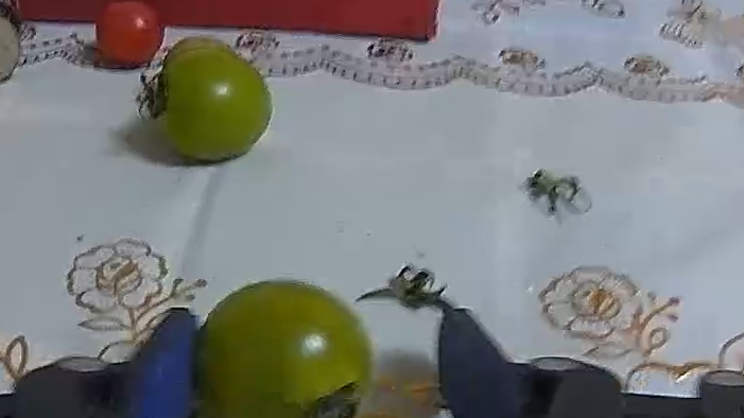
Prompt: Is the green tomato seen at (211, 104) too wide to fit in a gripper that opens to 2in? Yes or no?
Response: no

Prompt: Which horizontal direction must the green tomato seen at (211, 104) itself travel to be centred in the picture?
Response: right

